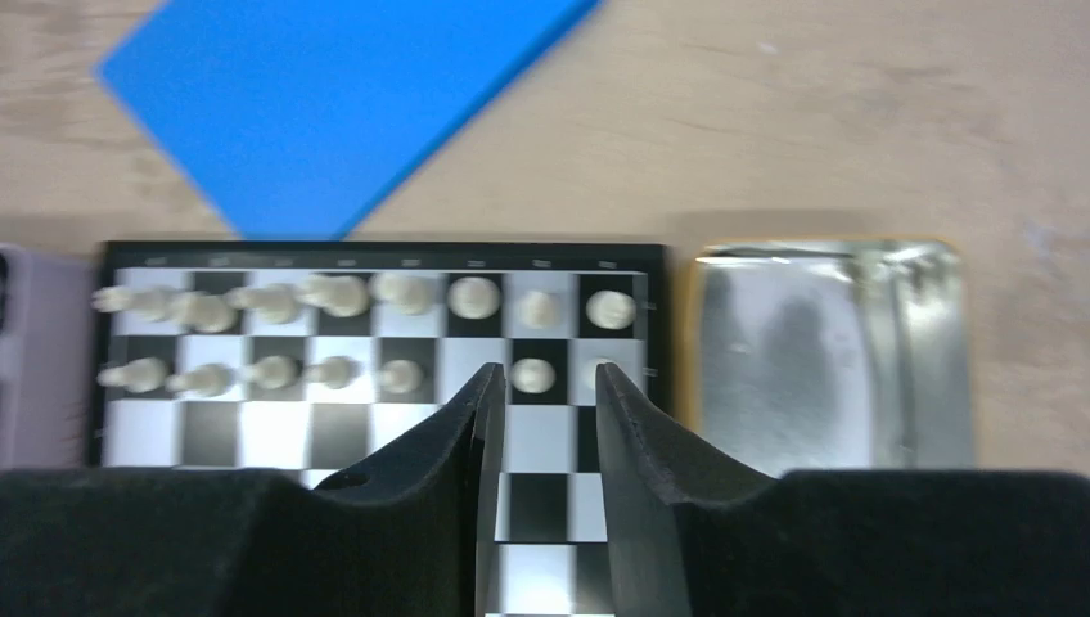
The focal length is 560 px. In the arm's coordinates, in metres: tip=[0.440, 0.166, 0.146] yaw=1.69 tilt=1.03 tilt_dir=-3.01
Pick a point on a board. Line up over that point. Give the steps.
Board: pixel (305, 429)
Going straight down, the gripper lands at: (557, 382)
Gap right in the image ≈ -0.120 m
Gap up in the image ≈ -0.023 m
Image right, in the arm's axes = (cos(yaw), sin(yaw)) = (cos(1.69), sin(1.69)) = (-0.119, 0.993)
Image up, in the arm's axes = (-sin(yaw), cos(yaw)) = (-0.993, -0.119)
Move = gap right × image right + gap up × image up = -0.120 × (-0.119, 0.993) + (-0.023) × (-0.993, -0.119) = (0.037, -0.116) m
Goal = tip + move = (0.440, 0.166) + (0.037, -0.116) = (0.477, 0.050) m
Distance to move = √(0.037² + (-0.116)²) = 0.122 m
Already lined up (within 0.02 m)? 0.122 ≥ 0.02, so no
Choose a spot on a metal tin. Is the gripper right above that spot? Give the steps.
Metal tin: pixel (830, 356)
Going straight down, the gripper lands at: (557, 382)
Gap right in the image ≈ 0.137 m
Gap up in the image ≈ 0.013 m
Image right, in the arm's axes = (cos(yaw), sin(yaw)) = (cos(1.69), sin(1.69)) = (-0.119, 0.993)
Image up, in the arm's axes = (-sin(yaw), cos(yaw)) = (-0.993, -0.119)
Move = gap right × image right + gap up × image up = 0.137 × (-0.119, 0.993) + 0.013 × (-0.993, -0.119) = (-0.029, 0.134) m
Goal = tip + move = (0.440, 0.166) + (-0.029, 0.134) = (0.411, 0.300) m
Distance to move = √((-0.029)² + 0.134²) = 0.137 m
Lined up (within 0.02 m)? 0.137 ≥ 0.02, so no
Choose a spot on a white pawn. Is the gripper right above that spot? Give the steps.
White pawn: pixel (142, 375)
Going straight down, the gripper lands at: (557, 382)
Gap right in the image ≈ -0.196 m
Gap up in the image ≈ 0.001 m
Image right, in the arm's axes = (cos(yaw), sin(yaw)) = (cos(1.69), sin(1.69)) = (-0.119, 0.993)
Image up, in the arm's axes = (-sin(yaw), cos(yaw)) = (-0.993, -0.119)
Move = gap right × image right + gap up × image up = -0.196 × (-0.119, 0.993) + 0.001 × (-0.993, -0.119) = (0.022, -0.195) m
Goal = tip + move = (0.440, 0.166) + (0.022, -0.195) = (0.462, -0.029) m
Distance to move = √(0.022² + (-0.195)²) = 0.196 m
Lined up (within 0.02 m)? 0.196 ≥ 0.02, so no
